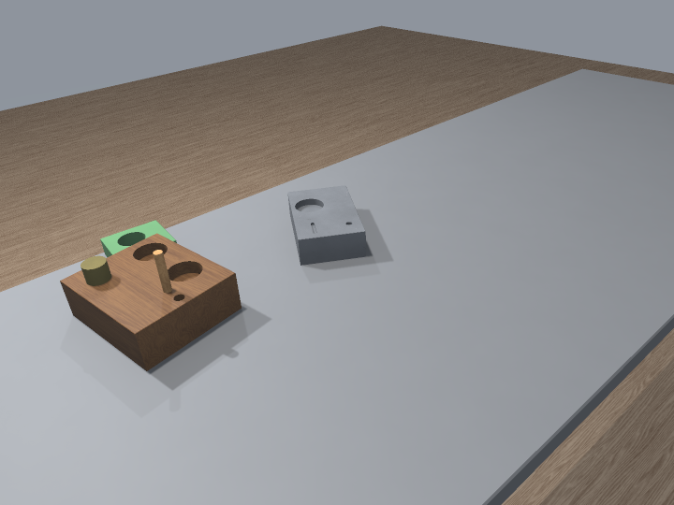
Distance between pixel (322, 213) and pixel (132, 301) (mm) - 300 mm
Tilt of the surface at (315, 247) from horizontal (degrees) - 90 deg
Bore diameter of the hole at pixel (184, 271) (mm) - 44 mm
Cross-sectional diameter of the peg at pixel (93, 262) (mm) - 29 mm
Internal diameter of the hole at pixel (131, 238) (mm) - 40 mm
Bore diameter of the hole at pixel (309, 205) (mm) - 44 mm
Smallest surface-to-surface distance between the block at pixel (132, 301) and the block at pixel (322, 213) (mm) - 115 mm
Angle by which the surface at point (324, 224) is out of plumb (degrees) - 90 deg
